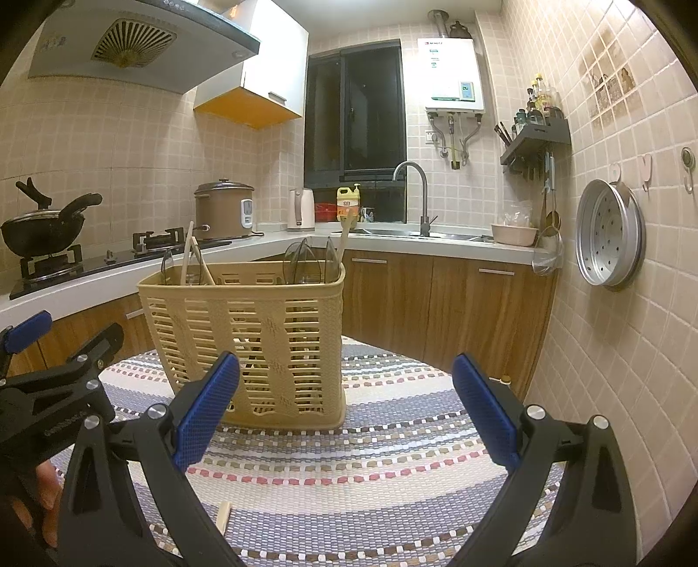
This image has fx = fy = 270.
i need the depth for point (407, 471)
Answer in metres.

I'd say 0.181 m.

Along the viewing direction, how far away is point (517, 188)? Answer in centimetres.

I'd say 112.4 cm.

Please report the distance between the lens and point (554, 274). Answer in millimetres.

818 mm.

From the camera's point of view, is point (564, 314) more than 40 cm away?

yep

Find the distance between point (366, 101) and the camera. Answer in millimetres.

About 1521 mm from the camera.

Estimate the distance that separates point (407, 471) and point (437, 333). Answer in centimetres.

About 92.9 cm apart.

